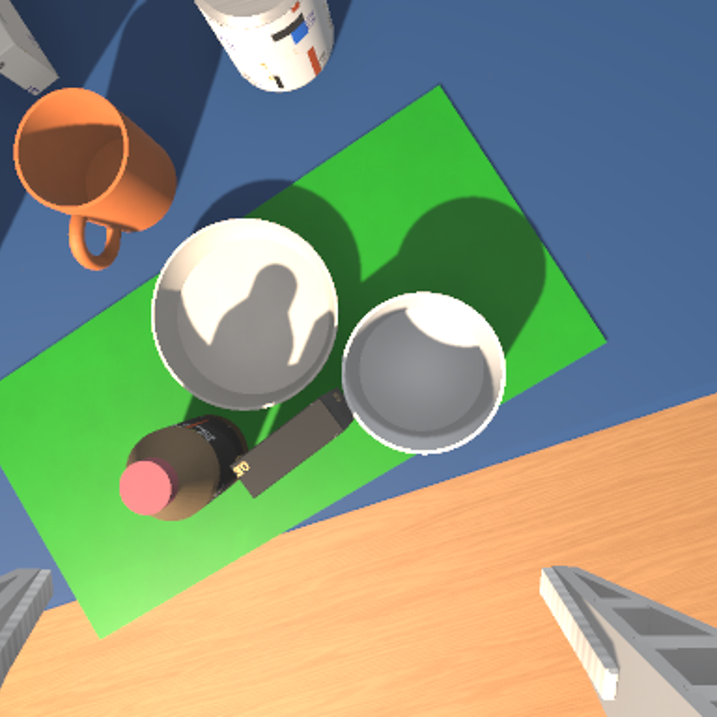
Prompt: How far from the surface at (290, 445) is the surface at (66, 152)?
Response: 26 centimetres

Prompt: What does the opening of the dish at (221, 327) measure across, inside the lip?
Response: 13 centimetres

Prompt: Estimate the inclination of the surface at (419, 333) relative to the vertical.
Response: 90°

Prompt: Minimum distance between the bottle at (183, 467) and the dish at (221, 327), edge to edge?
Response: 1 centimetre

